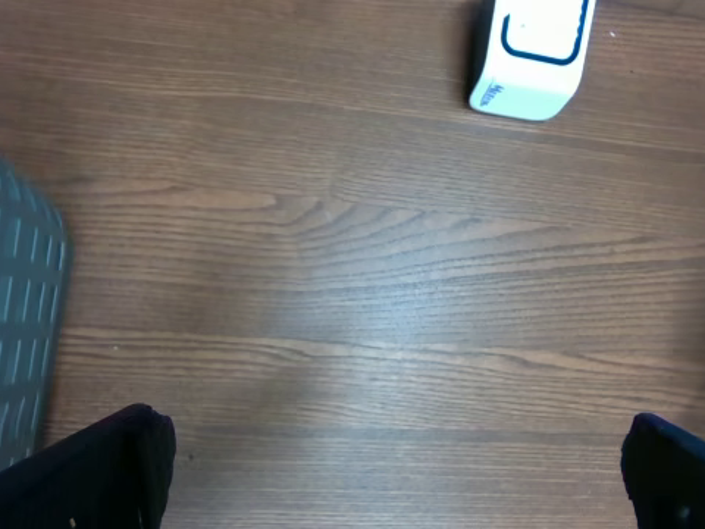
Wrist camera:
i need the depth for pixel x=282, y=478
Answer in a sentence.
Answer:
From the lens, pixel x=282, y=478 is about 39.3 cm away.
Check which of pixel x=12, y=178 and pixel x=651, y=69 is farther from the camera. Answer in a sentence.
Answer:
For pixel x=12, y=178 versus pixel x=651, y=69, the deeper object is pixel x=651, y=69.
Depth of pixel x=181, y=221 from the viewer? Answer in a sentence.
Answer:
The image puts pixel x=181, y=221 at a depth of 41.5 cm.
